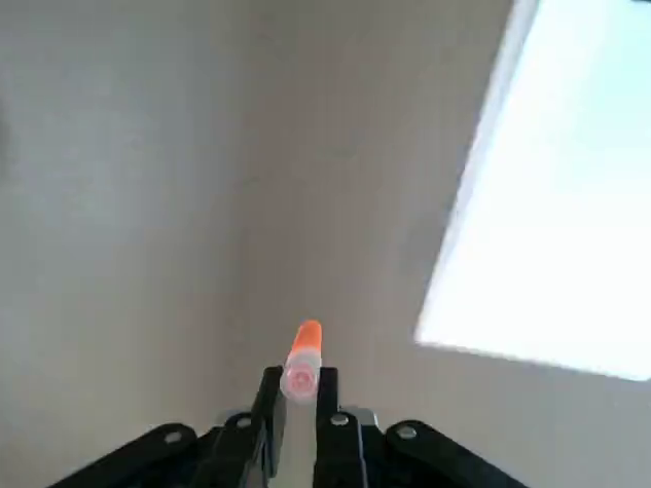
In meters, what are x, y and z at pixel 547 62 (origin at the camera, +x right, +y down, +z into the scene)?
(0.146, -0.120, 0.260)

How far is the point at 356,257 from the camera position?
0.34 m

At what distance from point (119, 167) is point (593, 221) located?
376 mm

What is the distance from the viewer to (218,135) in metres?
0.30

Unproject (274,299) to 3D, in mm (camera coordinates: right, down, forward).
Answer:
(-47, 51, 364)

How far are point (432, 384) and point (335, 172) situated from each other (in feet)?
0.77

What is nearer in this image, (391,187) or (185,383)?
(391,187)

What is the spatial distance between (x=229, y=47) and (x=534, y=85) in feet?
0.69

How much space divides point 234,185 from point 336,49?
0.13 metres

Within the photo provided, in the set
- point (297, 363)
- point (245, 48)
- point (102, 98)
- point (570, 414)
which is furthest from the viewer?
point (570, 414)

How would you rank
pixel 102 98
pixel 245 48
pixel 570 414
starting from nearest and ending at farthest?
pixel 245 48 → pixel 102 98 → pixel 570 414

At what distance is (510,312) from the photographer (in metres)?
0.35

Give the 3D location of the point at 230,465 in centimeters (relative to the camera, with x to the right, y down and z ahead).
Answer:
(-2.0, 4.7, 8.4)

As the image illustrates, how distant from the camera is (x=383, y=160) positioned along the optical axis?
29.9cm

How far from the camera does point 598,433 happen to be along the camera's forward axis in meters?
0.40

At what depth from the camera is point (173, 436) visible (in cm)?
10.2

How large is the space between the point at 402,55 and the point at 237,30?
113 mm

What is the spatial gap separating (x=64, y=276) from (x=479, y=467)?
40.1 centimetres

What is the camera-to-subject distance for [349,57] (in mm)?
269

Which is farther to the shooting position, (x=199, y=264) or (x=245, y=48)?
(x=199, y=264)

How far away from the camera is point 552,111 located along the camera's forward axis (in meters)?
0.27

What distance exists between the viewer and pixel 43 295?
385mm

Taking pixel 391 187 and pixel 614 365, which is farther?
pixel 614 365
